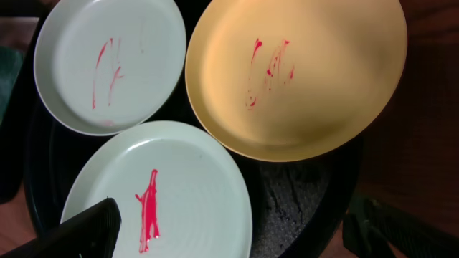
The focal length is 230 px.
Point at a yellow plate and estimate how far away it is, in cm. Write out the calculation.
Position in the image: (301, 72)
Edge pixels: (186, 80), (399, 80)
Size in pixels = 399 - 186 = 213 px
Physical size ≈ 17.4 cm
Distance = focal length × physical size / size in pixels = 230 × 17.4 / 213 = 18.8 cm
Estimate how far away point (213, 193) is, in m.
0.211
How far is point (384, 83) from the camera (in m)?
0.165
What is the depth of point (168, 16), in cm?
25.7
